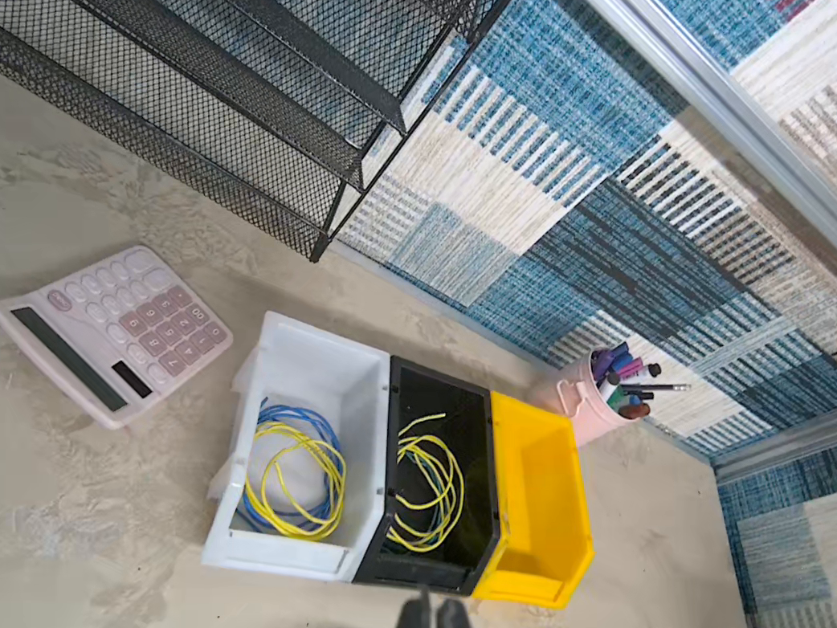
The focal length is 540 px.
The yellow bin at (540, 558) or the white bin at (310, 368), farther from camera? The yellow bin.
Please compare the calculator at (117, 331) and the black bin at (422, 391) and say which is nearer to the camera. The calculator.
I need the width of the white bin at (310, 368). Roughly 12.4 centimetres.
